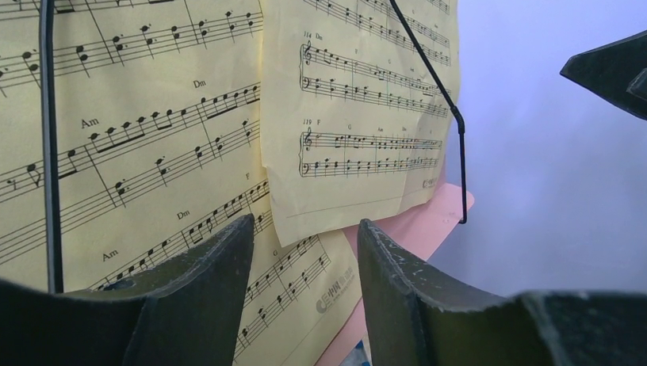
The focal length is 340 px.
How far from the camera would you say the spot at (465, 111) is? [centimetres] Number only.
54.2
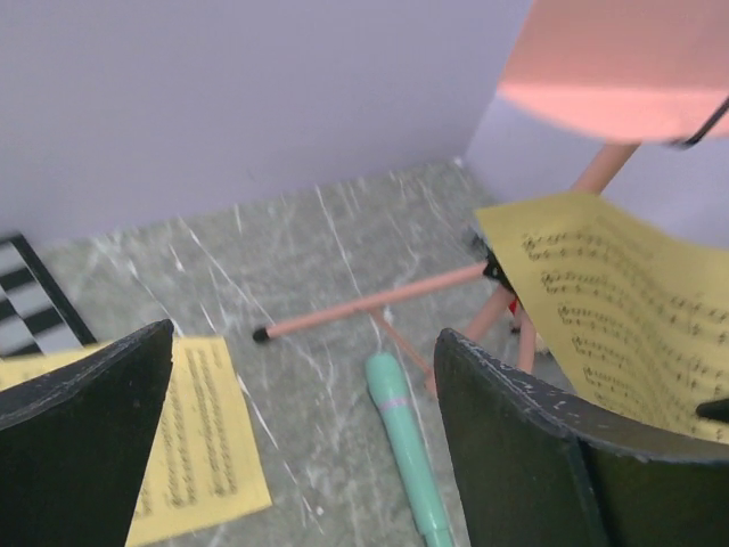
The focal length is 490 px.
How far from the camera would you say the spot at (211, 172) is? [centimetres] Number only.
69.3
